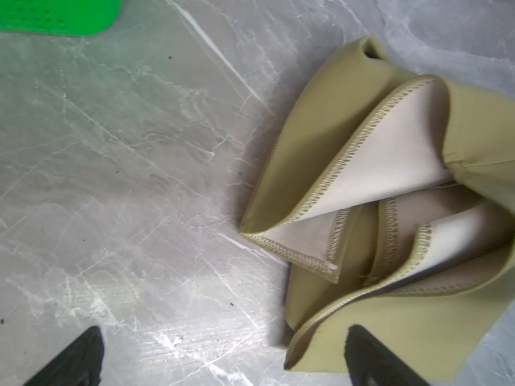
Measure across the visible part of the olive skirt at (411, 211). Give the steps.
Physical size ≈ 21.7 cm
Edge pixels: (339, 373), (469, 85)
Size in the image = sqrt((469 - 339)^2 + (373 - 85)^2) = 316 px
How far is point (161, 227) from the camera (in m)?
0.213
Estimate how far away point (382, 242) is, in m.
0.167
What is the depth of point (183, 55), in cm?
22.1
